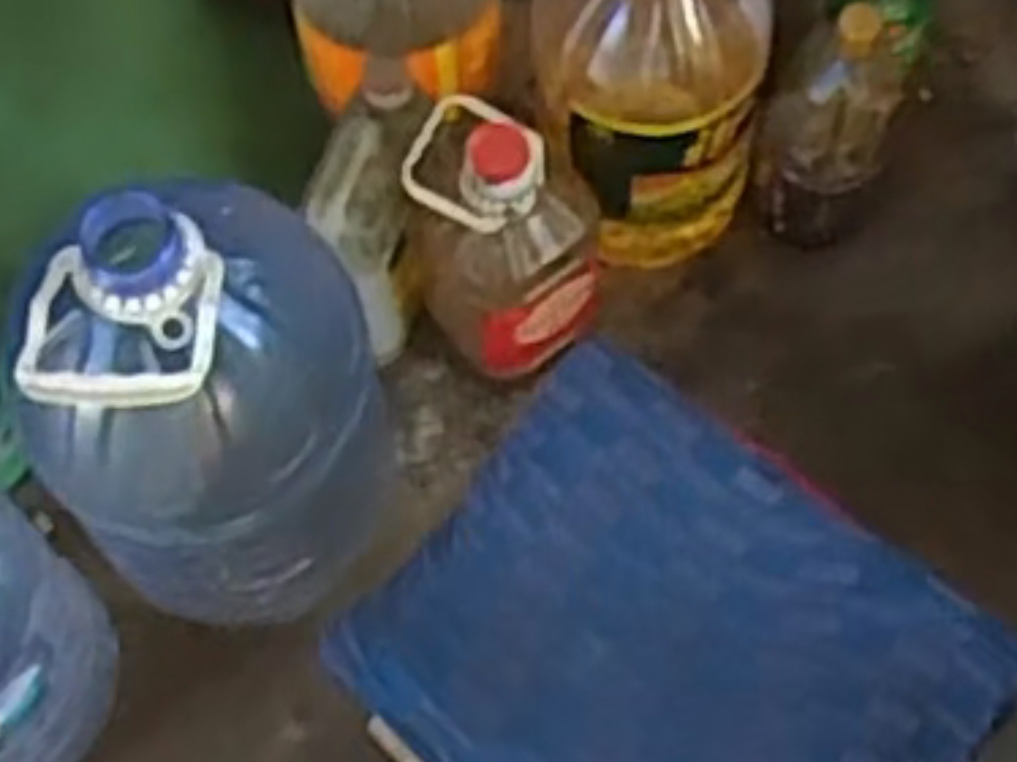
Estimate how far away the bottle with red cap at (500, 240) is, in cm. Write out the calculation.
Endpoints: (465, 94), (518, 384)
Physical size ~ 22.1 cm
Apparent size = sqrt((518 - 465)**2 + (384 - 94)**2) = 295 px
Focal length ~ 1670 px
Depth = focal length * physical size / apparent size = 1670 * 22.1 / 295 = 125.1 cm
